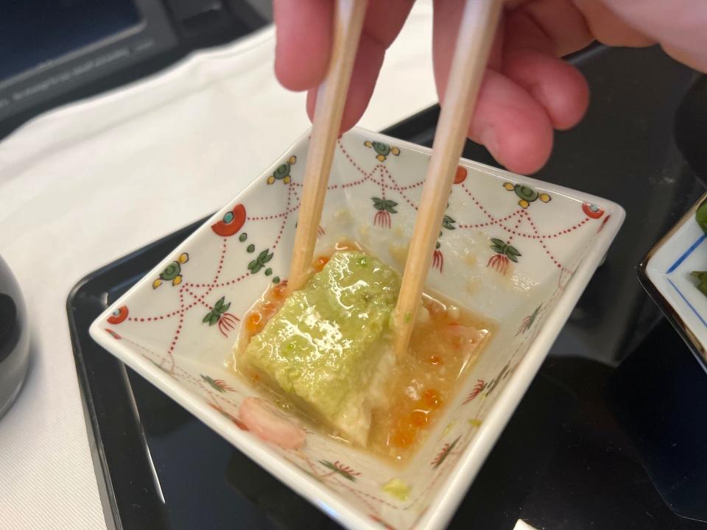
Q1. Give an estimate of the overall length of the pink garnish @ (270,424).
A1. Around 14 mm

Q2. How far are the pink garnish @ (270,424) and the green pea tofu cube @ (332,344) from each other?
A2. Around 22 mm

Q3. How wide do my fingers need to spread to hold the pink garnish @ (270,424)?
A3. Around 6 mm

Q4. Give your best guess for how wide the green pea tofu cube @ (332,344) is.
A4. Around 28 mm

